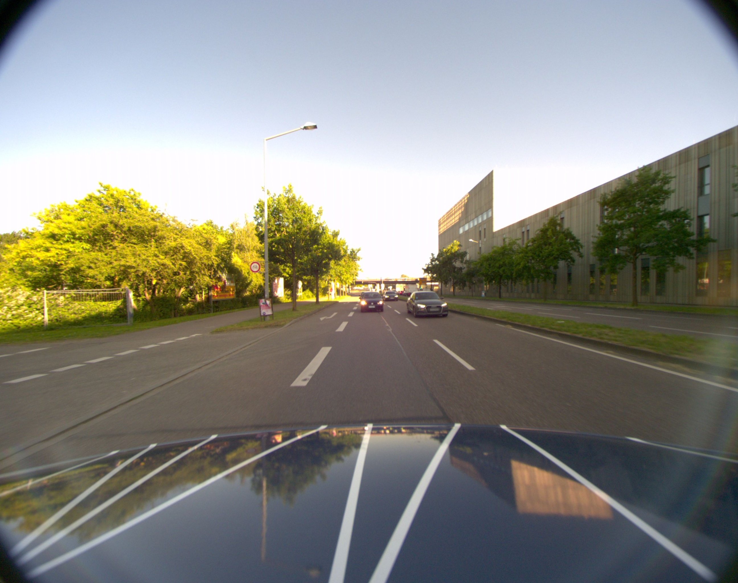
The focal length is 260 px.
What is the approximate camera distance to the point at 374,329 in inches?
427

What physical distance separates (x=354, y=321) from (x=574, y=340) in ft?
30.9

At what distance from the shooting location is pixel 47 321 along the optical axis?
1231cm

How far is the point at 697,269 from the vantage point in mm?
21661

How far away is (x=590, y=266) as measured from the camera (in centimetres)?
3175

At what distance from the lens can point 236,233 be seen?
144 ft

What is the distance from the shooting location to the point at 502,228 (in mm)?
51361

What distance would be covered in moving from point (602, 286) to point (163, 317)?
1694 inches

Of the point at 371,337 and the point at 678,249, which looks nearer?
the point at 371,337

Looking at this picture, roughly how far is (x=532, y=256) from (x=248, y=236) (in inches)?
1574

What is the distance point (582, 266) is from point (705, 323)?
82.7 ft

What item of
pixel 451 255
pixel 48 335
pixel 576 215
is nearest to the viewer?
pixel 48 335

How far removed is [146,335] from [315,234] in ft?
36.8

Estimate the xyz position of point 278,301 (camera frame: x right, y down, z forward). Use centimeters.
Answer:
(-1253, 93, 3527)

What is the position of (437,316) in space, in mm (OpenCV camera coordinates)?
(3840, 1259, 14832)

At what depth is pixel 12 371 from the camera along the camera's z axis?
5960 mm

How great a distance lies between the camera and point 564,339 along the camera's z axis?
23.4ft

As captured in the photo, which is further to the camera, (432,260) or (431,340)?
(432,260)

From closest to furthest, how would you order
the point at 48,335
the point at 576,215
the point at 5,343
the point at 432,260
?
the point at 5,343
the point at 48,335
the point at 576,215
the point at 432,260

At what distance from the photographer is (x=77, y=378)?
5391mm

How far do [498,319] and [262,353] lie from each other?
9166mm

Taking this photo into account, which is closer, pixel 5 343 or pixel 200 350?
pixel 200 350

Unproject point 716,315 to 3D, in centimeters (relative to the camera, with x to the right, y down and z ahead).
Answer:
(1919, 116, 1437)
